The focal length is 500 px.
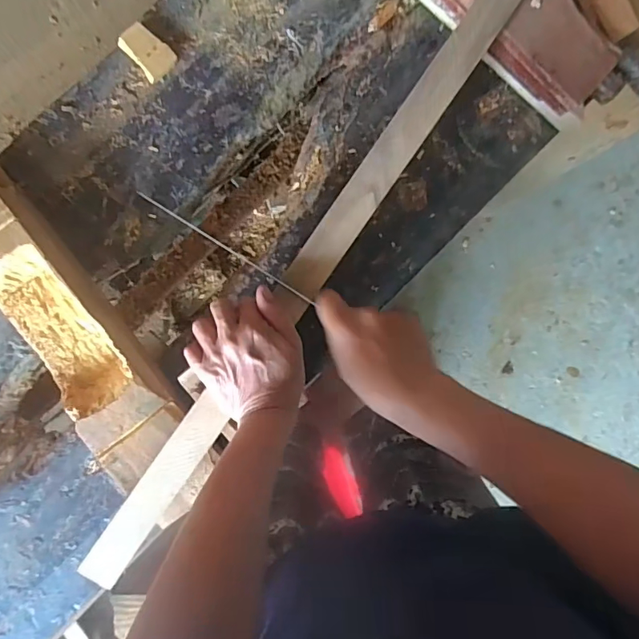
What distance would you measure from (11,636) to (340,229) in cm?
55.0

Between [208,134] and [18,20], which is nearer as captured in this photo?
[208,134]

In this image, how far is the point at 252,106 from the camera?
524mm

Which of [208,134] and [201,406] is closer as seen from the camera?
[201,406]

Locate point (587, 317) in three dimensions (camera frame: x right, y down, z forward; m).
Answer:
(0.690, -0.007, 1.304)

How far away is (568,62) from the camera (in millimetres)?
487

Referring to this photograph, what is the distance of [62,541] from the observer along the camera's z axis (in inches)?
20.40

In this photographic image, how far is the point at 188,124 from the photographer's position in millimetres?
516

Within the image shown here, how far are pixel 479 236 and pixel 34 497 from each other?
1.097 metres

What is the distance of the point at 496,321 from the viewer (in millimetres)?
1276

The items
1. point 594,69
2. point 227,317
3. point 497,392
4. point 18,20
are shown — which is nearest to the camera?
point 227,317

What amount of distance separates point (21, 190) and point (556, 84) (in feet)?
1.775

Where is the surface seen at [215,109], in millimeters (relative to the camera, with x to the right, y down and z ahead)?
(-111, -223, 518)

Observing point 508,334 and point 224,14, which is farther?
point 508,334

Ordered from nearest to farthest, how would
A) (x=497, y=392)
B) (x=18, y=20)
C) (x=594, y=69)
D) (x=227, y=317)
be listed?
(x=227, y=317) < (x=594, y=69) < (x=18, y=20) < (x=497, y=392)

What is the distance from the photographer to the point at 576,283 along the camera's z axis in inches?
50.72

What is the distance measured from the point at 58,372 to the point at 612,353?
131.2 cm

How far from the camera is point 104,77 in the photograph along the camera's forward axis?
1.653 ft

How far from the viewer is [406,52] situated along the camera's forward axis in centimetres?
53.6

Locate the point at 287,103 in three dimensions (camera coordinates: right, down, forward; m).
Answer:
(-0.036, -0.240, 0.544)

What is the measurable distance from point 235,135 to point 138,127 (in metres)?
0.101

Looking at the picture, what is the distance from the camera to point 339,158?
536mm

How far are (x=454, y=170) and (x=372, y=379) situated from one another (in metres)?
0.278
